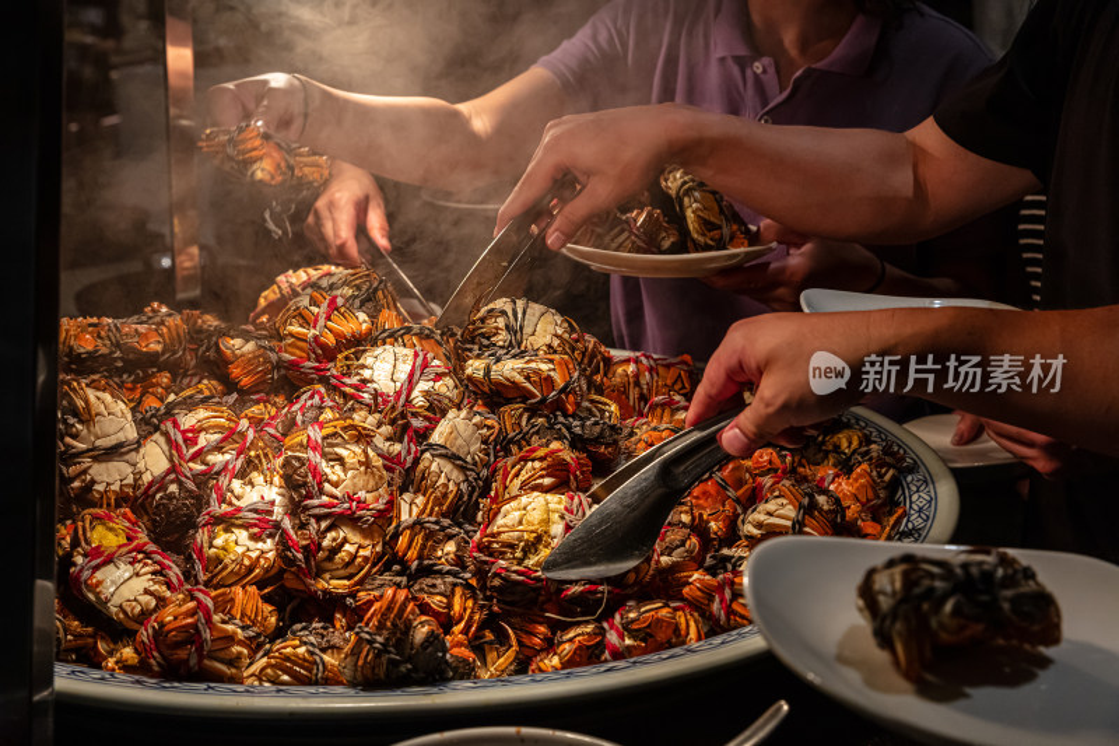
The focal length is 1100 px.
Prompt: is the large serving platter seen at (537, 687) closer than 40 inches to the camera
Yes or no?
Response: Yes.

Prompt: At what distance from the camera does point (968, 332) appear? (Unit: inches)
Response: Maybe 32.1 inches.

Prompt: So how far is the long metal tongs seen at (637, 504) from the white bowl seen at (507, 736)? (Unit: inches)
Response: Around 9.4 inches.

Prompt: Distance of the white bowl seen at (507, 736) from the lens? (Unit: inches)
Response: Its depth is about 27.5 inches.

